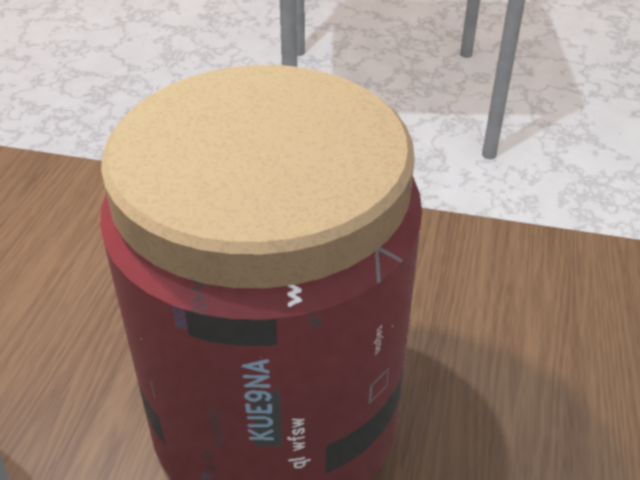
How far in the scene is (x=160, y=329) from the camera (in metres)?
0.205

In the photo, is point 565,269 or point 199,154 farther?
point 565,269

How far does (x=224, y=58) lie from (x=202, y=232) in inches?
66.57

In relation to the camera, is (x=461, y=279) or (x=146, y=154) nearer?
(x=146, y=154)

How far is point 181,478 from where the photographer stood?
0.847 feet

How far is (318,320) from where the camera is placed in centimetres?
19.6

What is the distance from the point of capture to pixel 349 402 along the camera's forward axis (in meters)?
0.226

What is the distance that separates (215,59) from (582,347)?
159.6cm

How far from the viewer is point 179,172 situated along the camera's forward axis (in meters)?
0.200

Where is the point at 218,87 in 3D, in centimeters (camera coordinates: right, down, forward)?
(-2.9, -4.3, 22.9)

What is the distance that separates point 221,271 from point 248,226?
0.012 metres

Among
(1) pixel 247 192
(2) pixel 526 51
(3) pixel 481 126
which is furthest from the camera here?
(2) pixel 526 51

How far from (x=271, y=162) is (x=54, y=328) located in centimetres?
16.3

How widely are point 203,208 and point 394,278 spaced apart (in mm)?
52

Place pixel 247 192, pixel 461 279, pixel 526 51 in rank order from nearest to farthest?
pixel 247 192 < pixel 461 279 < pixel 526 51

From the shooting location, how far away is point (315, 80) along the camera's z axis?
0.762 feet

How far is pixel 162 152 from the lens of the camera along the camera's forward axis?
0.678 feet

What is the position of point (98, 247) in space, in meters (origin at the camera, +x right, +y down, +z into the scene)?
(-0.099, 0.003, 0.359)

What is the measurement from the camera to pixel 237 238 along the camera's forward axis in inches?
7.19

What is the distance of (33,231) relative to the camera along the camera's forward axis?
0.367 meters

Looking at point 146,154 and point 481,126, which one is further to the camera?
point 481,126

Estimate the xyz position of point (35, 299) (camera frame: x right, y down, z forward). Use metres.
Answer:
(-0.119, 0.025, 0.336)
